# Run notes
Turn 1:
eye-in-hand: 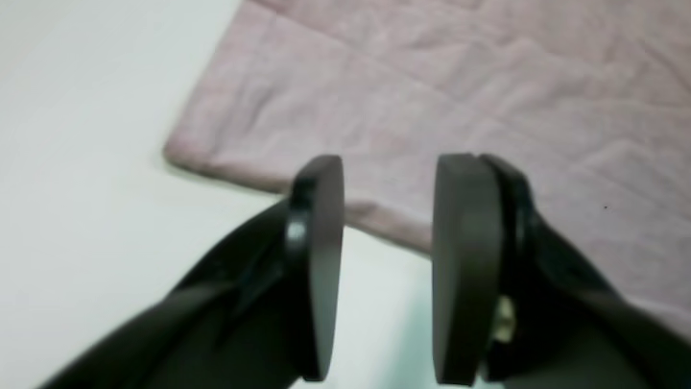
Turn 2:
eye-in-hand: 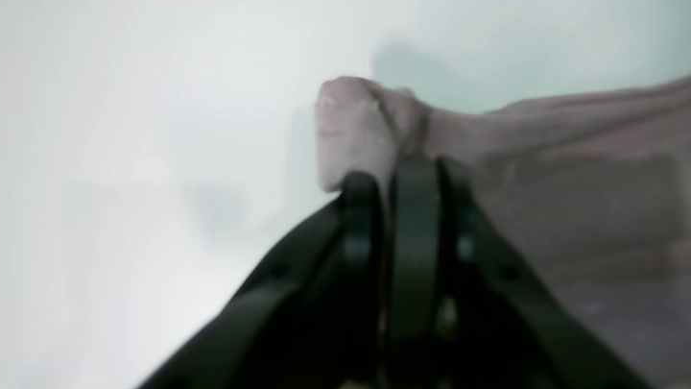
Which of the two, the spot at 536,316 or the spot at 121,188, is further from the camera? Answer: spot at 121,188
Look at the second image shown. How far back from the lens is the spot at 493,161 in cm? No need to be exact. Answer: 13
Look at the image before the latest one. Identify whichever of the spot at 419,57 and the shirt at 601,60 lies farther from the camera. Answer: shirt at 601,60
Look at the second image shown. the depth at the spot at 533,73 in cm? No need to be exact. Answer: 13
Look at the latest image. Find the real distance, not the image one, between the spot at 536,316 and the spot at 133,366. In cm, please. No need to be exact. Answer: 12
